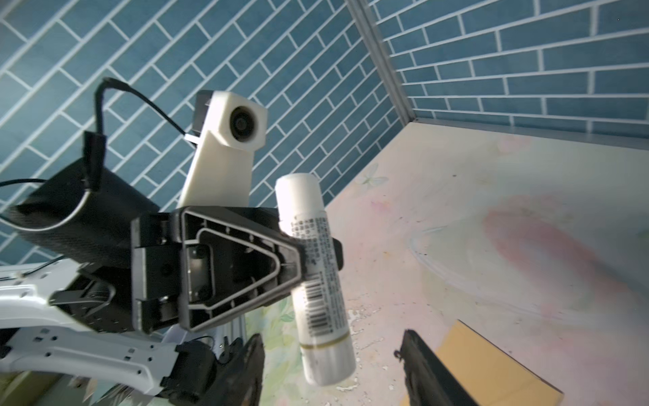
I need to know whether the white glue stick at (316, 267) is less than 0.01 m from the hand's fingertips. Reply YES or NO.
NO.
